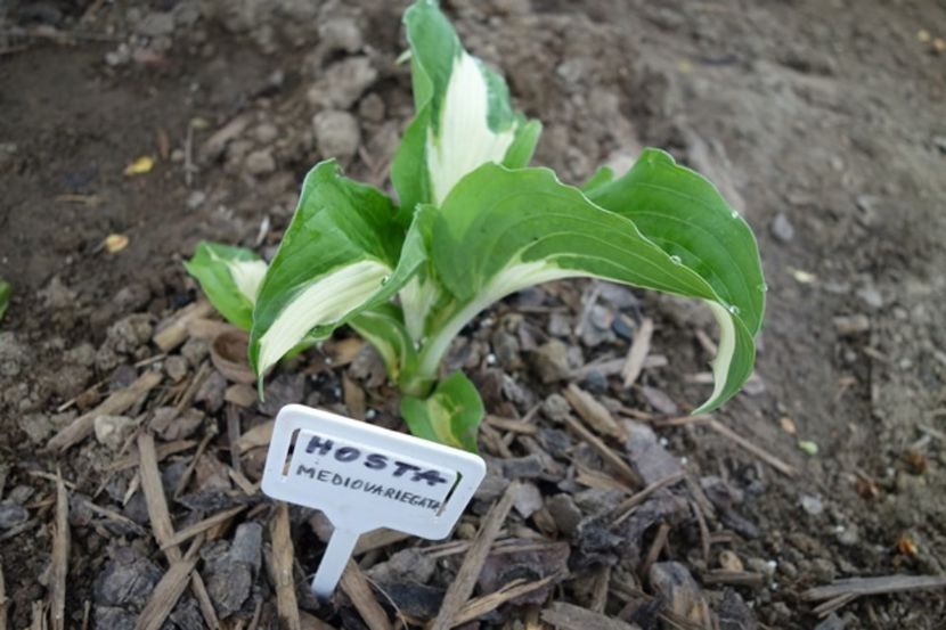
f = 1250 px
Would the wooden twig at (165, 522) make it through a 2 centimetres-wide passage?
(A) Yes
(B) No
A

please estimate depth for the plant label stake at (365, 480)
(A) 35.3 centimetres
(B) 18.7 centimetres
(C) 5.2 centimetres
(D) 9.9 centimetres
A

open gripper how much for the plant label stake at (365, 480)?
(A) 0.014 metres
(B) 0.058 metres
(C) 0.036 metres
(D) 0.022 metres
B

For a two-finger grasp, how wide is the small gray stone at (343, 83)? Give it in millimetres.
21 millimetres.

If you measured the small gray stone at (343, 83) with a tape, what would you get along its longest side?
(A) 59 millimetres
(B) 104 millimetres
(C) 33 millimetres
C

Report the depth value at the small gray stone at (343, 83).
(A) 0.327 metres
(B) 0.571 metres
B

